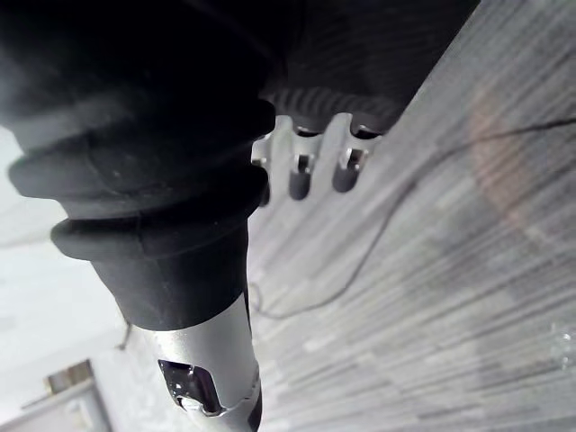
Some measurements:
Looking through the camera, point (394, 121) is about 11.9 cm away.
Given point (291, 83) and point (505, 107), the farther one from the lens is point (505, 107).
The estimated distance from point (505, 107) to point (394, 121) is 51.0 cm.
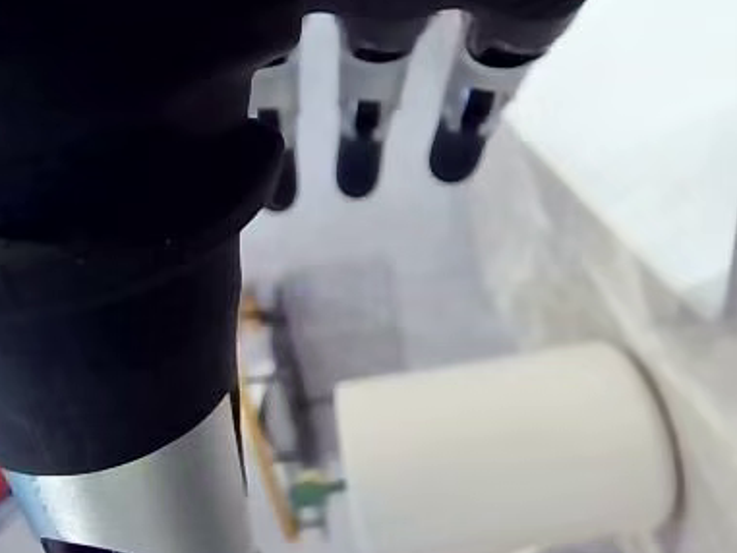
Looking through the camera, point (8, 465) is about 7.2 cm away.
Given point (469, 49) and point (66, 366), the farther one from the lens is point (469, 49).
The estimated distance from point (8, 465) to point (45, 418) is 1.3 cm.
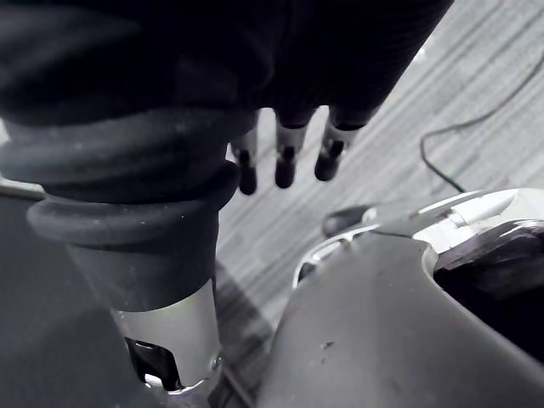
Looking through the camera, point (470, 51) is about 47.0 cm away.
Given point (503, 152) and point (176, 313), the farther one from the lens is point (503, 152).
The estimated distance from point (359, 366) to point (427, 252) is 5.5 cm.
